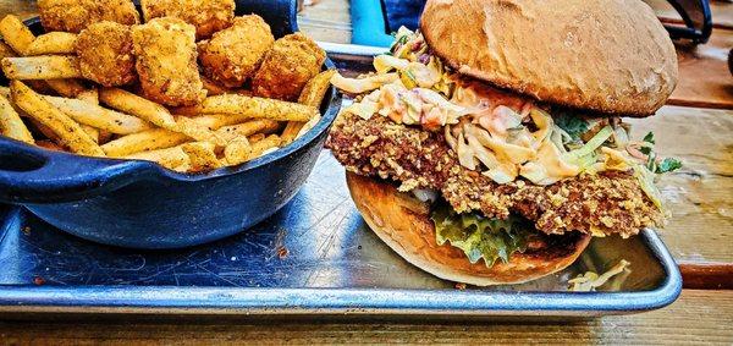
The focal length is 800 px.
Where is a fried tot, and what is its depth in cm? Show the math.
Pixel: (167, 61)
Edges: (153, 20), (182, 104)
Size in the image = √((182 - 153)² + (104 - 20)²) = 89 px
Real size ≈ 3.8 cm
Depth = focal length · real size / size in the image = 800 · 3.8 / 89 = 34.2 cm
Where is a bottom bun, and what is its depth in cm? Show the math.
Pixel: (446, 258)
Edges: (351, 195), (563, 268)
Size in the image = √((563 - 351)² + (268 - 195)²) = 224 px
Real size ≈ 10.7 cm
Depth = focal length · real size / size in the image = 800 · 10.7 / 224 = 38.2 cm
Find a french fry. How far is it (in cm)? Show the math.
Pixel: (252, 108)
Edges: (178, 108), (317, 111)
Size in the image = √((317 - 178)² + (111 - 108)²) = 139 px
Real size ≈ 6.2 cm
Depth = focal length · real size / size in the image = 800 · 6.2 / 139 = 35.7 cm
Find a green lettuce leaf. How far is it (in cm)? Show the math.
Pixel: (481, 234)
Edges: (433, 221), (527, 242)
Size in the image = √((527 - 433)² + (242 - 221)²) = 96 px
Real size ≈ 4.5 cm
Depth = focal length · real size / size in the image = 800 · 4.5 / 96 = 37.5 cm
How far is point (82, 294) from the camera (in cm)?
31.8
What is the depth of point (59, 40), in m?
0.353
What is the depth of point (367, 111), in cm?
38.1
